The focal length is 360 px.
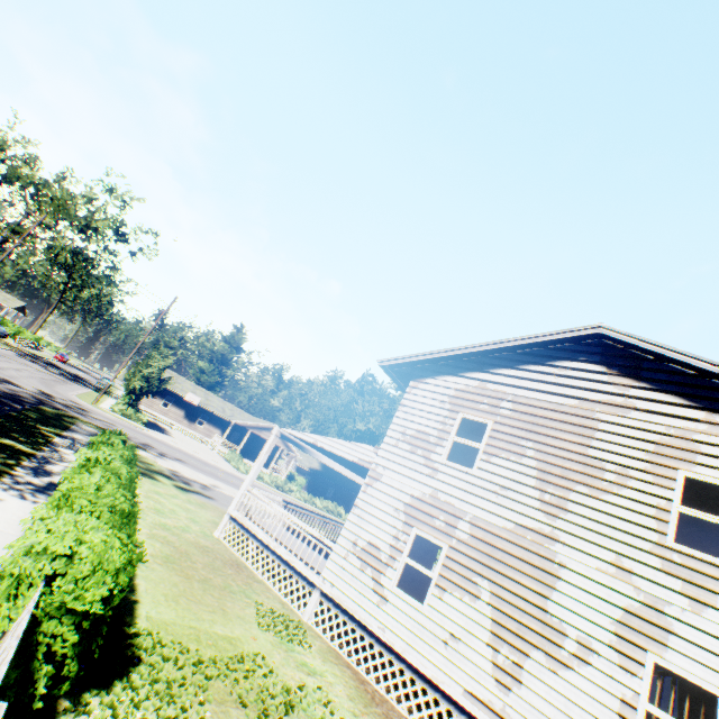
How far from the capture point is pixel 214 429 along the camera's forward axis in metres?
49.6

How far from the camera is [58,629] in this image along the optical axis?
12.4 feet

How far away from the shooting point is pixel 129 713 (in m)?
4.45

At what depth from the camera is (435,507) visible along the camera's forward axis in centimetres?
975

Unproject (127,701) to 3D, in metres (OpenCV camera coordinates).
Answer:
(-3.00, 4.42, 4.64)

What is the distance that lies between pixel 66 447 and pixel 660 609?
18.6 meters

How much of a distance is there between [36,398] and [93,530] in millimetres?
22953

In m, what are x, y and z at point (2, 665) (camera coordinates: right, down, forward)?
(-2.76, 2.37, 2.78)

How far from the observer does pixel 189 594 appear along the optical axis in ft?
26.5

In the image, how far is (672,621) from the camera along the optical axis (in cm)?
653

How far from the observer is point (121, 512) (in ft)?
18.4

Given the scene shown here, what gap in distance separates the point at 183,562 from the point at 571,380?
11483 mm

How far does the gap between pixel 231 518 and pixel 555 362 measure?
40.3 ft

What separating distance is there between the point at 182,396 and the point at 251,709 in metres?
47.4

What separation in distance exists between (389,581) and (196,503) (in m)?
10.7

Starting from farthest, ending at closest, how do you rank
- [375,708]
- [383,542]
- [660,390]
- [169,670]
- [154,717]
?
[383,542], [660,390], [375,708], [169,670], [154,717]

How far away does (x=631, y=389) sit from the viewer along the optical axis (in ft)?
29.0

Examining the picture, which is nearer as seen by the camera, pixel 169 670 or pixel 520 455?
pixel 169 670

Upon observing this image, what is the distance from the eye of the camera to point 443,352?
11.7 m

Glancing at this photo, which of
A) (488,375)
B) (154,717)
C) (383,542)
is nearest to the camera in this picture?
(154,717)

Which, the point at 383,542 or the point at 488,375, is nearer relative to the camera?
the point at 383,542

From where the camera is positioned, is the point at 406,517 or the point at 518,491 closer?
the point at 518,491

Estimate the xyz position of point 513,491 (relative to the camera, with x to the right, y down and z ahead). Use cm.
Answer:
(386, 330, 898)
